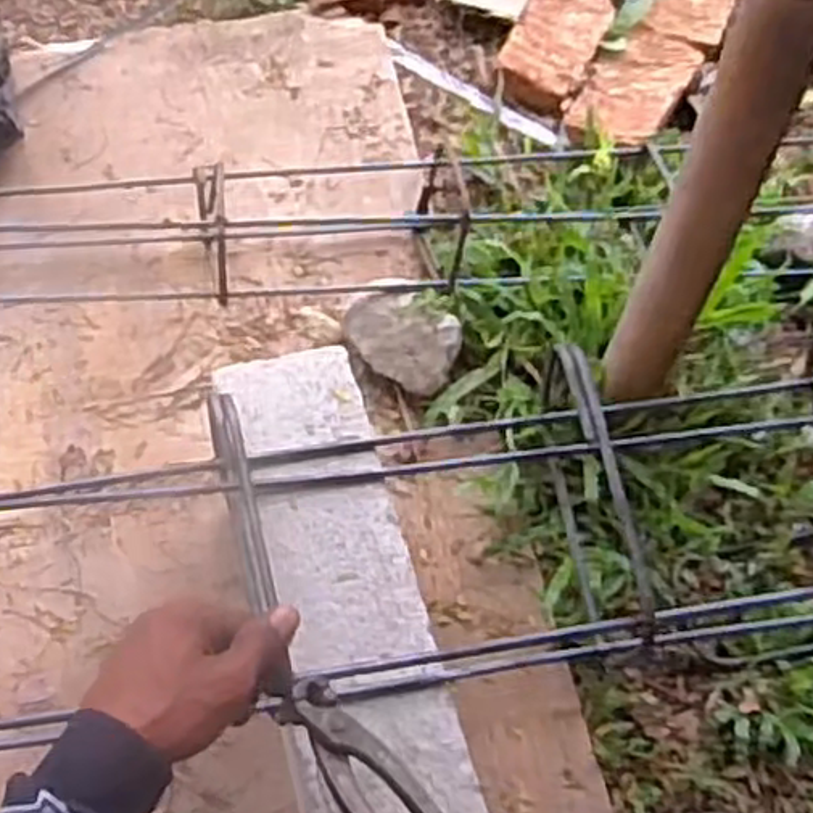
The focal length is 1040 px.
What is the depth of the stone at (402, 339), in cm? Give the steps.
Opposite edges: (349, 305), (449, 379)
Real span ≈ 11.1 cm
Apparent span = √((449 − 349)² + (379 − 305)²) = 124 px
Distance from the camera = focal length × real span / apparent span = 1040 × 11.1 / 124 = 93.1 cm
